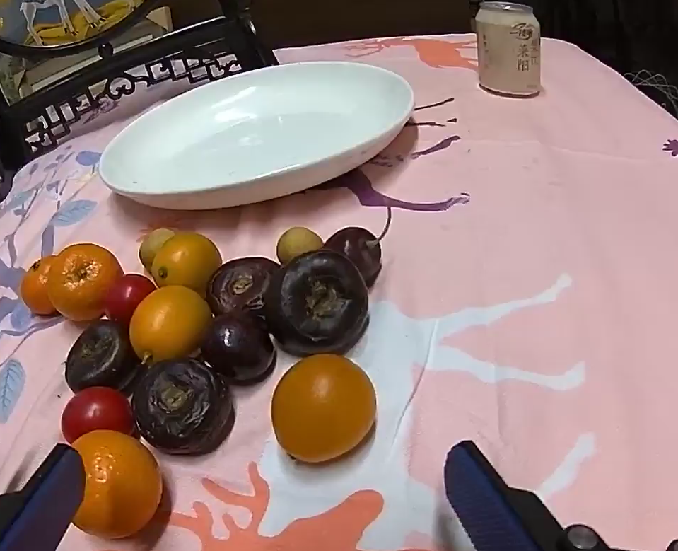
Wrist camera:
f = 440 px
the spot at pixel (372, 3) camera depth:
0.99 m
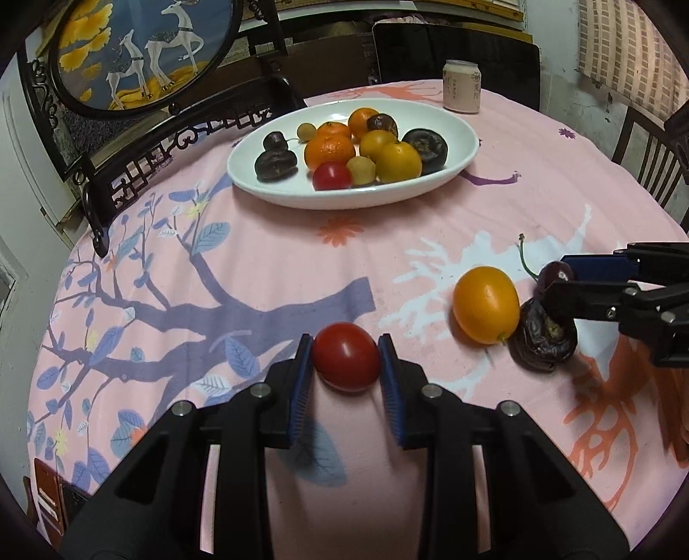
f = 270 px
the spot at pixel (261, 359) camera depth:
0.13 m
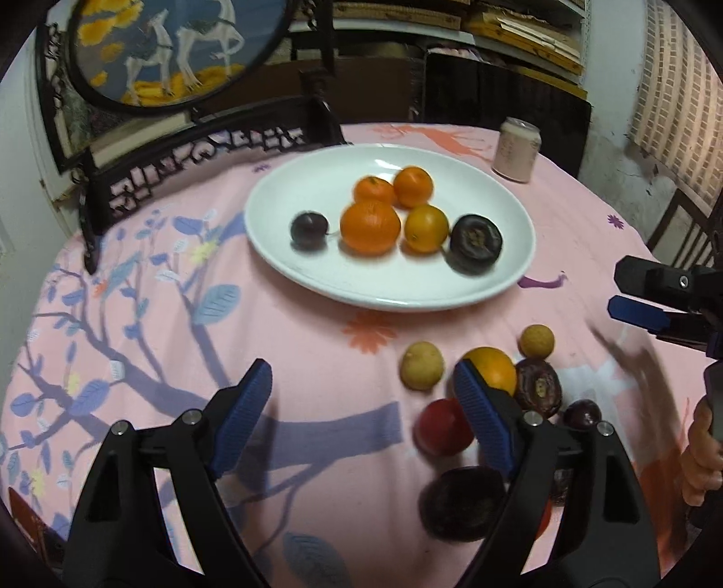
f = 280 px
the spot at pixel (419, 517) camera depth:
0.10 m
